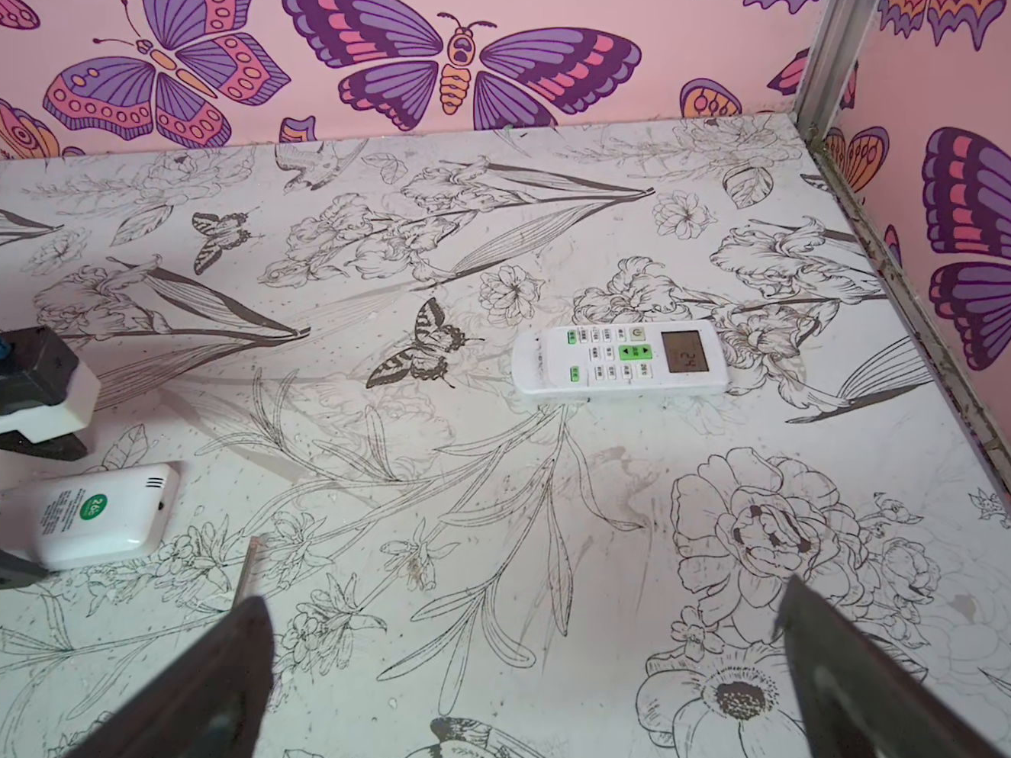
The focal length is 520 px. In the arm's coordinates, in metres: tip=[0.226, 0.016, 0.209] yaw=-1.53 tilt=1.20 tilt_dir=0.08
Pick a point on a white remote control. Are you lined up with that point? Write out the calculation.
White remote control: pixel (668, 356)
Going straight down, the gripper lands at: (561, 749)
Error right in the image ≈ 0.086 m
Error up in the image ≈ 0.203 m
Image right, in the arm's axes = (cos(yaw), sin(yaw)) = (cos(-1.53), sin(-1.53)) = (0.041, -0.999)
Image up, in the arm's axes = (-sin(yaw), cos(yaw)) = (0.999, 0.041)
Move = error right × image right + error up × image up = 0.086 × (0.041, -0.999) + 0.203 × (0.999, 0.041) = (0.206, -0.078) m
Goal = tip + move = (0.226, 0.016) + (0.206, -0.078) = (0.432, -0.062) m
Distance to move = √(0.206² + (-0.078)²) = 0.220 m
Lined up (within 0.02 m)? 0.220 ≥ 0.02, so no
